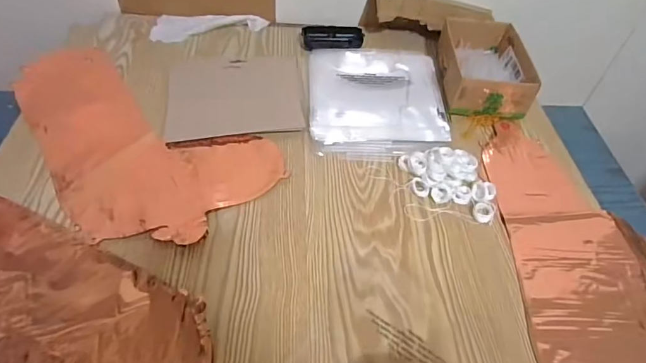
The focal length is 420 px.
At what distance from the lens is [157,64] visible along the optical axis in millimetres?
697

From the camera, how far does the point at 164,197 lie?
0.532m

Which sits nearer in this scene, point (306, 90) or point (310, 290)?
point (310, 290)

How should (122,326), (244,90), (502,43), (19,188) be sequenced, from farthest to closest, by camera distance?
(502,43)
(244,90)
(19,188)
(122,326)

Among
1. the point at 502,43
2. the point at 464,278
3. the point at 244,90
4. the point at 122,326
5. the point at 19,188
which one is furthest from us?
the point at 502,43

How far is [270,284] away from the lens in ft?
1.562

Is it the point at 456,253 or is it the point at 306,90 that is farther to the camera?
the point at 306,90

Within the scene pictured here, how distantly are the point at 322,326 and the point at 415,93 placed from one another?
39.8cm

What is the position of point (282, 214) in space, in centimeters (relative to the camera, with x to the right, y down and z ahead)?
(-5.0, 3.9, 53.2)

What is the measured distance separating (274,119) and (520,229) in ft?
1.229

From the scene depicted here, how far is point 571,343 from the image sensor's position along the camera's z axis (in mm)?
452

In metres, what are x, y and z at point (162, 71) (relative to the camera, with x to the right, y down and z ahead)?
(-0.258, -0.180, 0.682)

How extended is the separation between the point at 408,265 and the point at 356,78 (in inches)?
13.26

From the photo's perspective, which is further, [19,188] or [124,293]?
[19,188]

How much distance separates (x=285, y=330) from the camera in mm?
448

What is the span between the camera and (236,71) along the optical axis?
0.699 meters

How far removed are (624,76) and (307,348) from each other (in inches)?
55.37

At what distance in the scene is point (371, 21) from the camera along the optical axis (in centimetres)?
81.0

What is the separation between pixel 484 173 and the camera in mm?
587

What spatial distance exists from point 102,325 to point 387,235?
0.317m

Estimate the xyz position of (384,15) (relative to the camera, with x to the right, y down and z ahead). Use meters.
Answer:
(0.113, -0.305, 0.747)

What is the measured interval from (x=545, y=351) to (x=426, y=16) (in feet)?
1.904

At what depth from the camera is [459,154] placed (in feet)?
1.879
